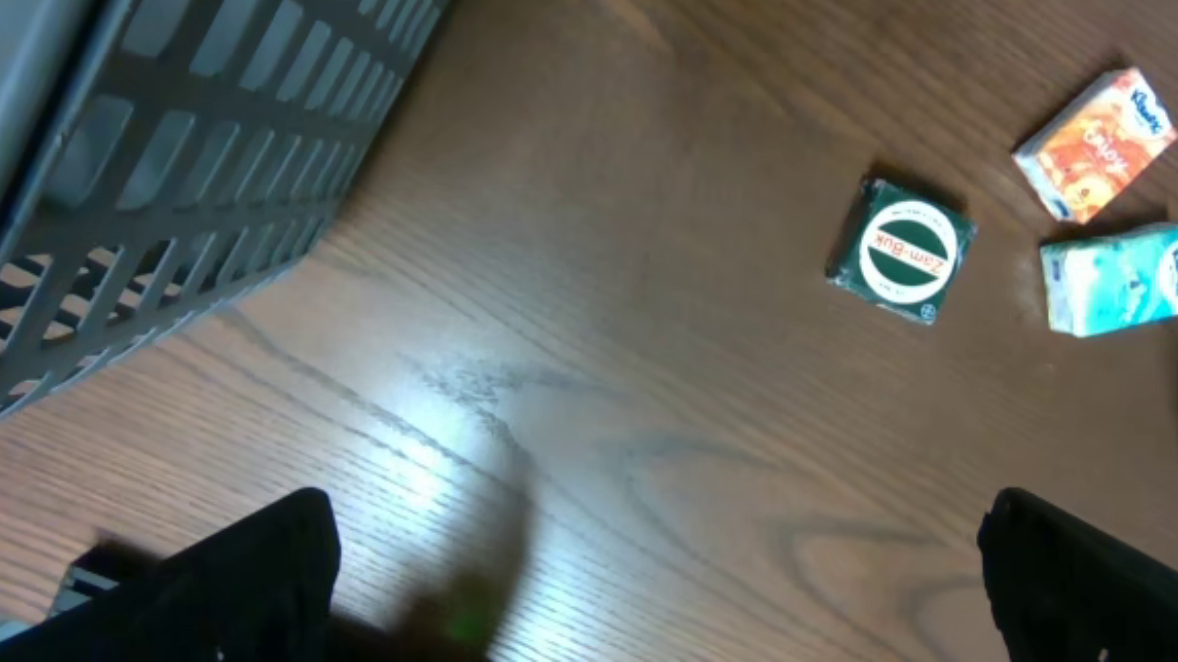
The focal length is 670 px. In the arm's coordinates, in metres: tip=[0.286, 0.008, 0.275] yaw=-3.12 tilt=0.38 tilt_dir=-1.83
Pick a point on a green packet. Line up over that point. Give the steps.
Green packet: at (903, 247)
Spot straight below the gripper: (596, 307)
Error right in the image ≈ 0.166 m
Error up in the image ≈ 0.035 m
Image right, in the arm's axes = (cos(yaw), sin(yaw)) = (cos(-3.12), sin(-3.12)) = (-1.000, -0.022)
Image up, in the arm's axes = (-sin(yaw), cos(yaw)) = (0.022, -1.000)
Move = error right · image right + error up · image up = 0.166 · (-1.000, -0.022) + 0.035 · (0.022, -1.000) = (-0.165, -0.039) m
Goal = tip + move = (0.286, 0.008) + (-0.165, -0.039) = (0.121, -0.031) m
Length of the move = √((-0.165)² + (-0.039)²) = 0.170 m
Lined up to begin with (within 0.02 m)? 0.170 ≥ 0.02, so no
